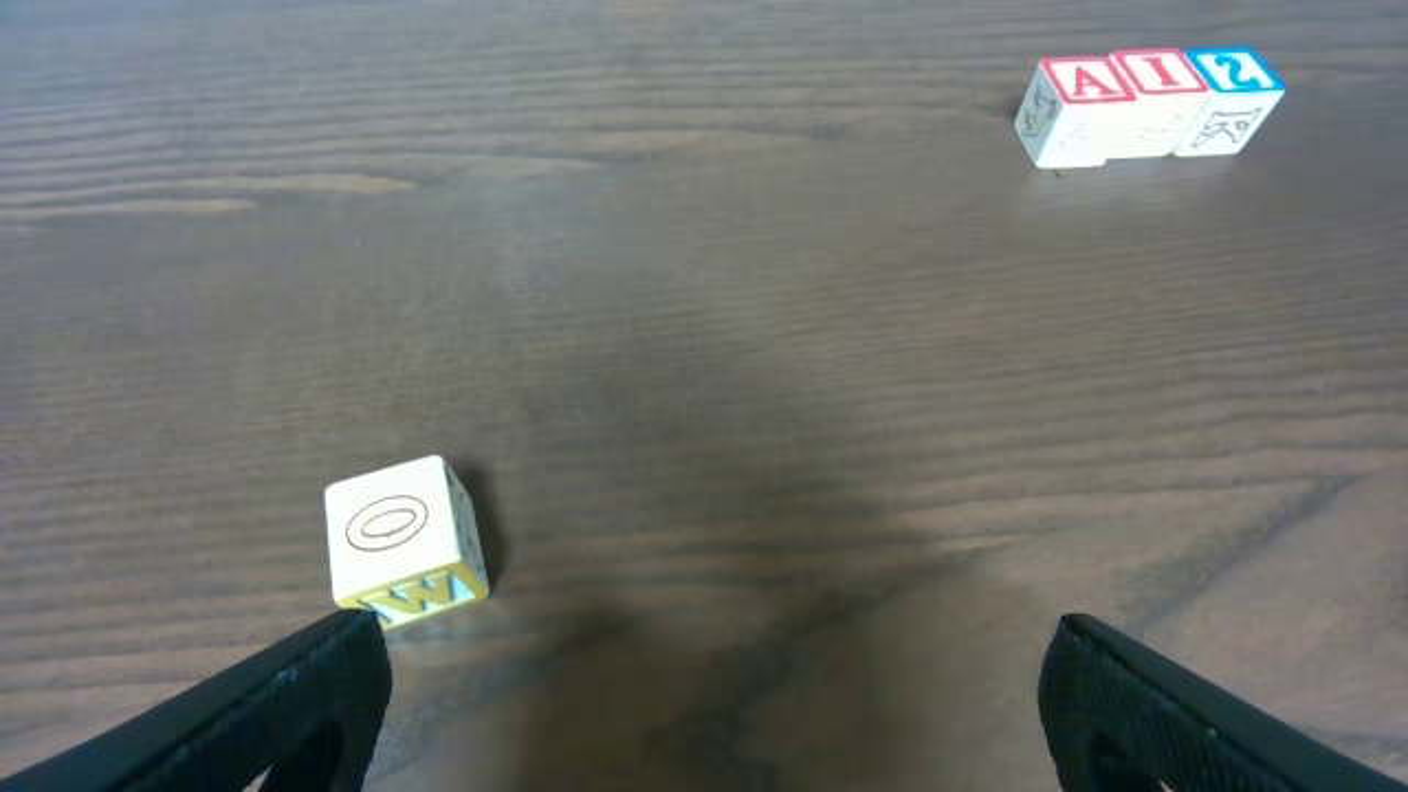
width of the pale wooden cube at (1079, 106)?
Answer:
39 millimeters
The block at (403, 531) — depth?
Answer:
170 millimeters
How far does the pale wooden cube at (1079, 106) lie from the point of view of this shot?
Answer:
266 millimeters
